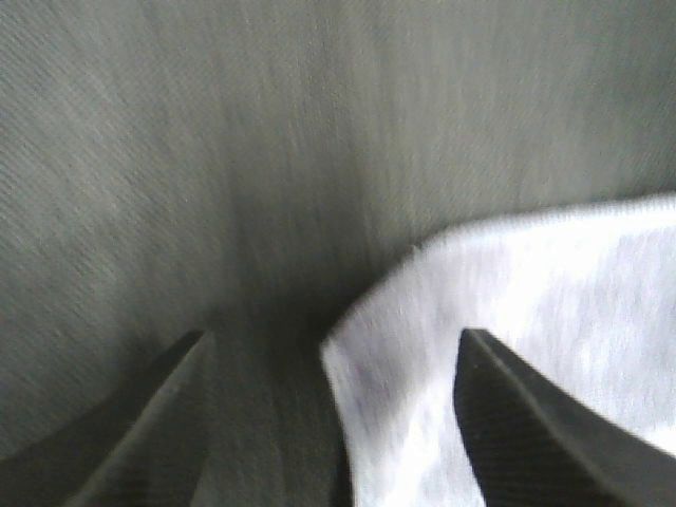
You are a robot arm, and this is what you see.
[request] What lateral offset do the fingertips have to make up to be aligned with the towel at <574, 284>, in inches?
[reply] 3.0 in right, more or less.
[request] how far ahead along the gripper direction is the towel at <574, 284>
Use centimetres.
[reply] 4.6 cm ahead.
